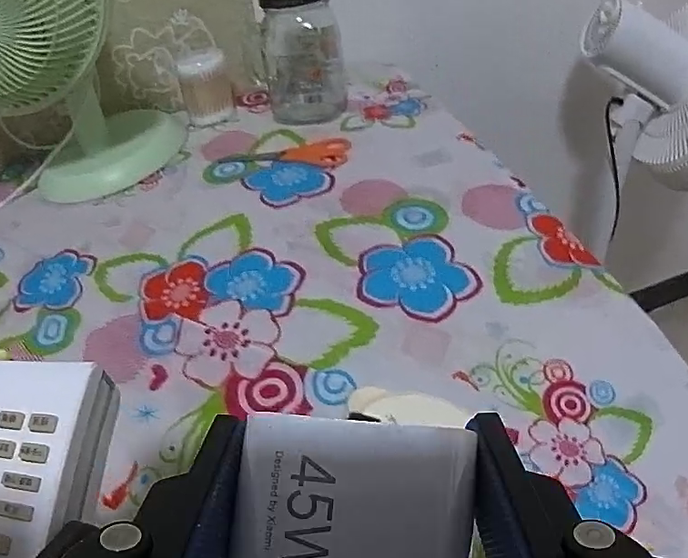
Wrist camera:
Could you check if the white floor fan at (681,84) is closer to the camera than 10 inches?
Answer: No
Now find how far the remote at (16,465) is from the white floor fan at (681,84). Don't use digits.
Answer: Thirty inches
Estimate depth: the remote at (16,465). Don't use digits.
Answer: Five inches
